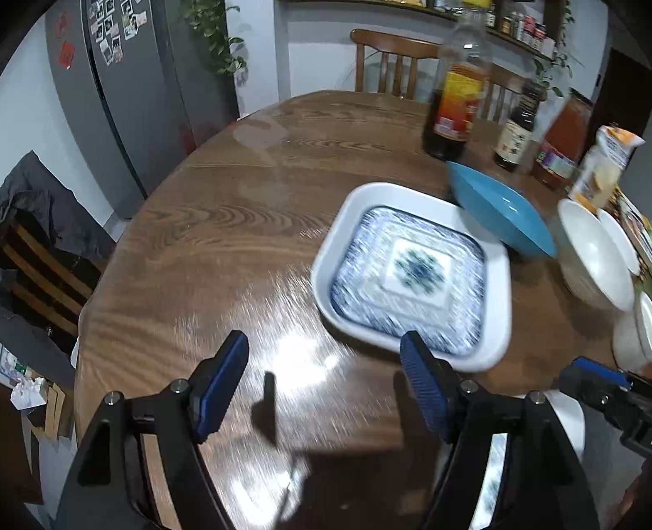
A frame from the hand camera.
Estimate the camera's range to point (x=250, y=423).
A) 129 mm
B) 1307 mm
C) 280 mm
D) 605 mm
A) 129 mm

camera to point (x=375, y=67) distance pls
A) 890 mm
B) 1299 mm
A) 890 mm

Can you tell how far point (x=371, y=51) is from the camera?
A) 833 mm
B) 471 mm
A) 833 mm

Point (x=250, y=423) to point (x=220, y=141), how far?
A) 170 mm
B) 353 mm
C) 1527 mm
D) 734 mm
B) 353 mm

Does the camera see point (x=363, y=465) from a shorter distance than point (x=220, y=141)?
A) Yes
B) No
A) Yes

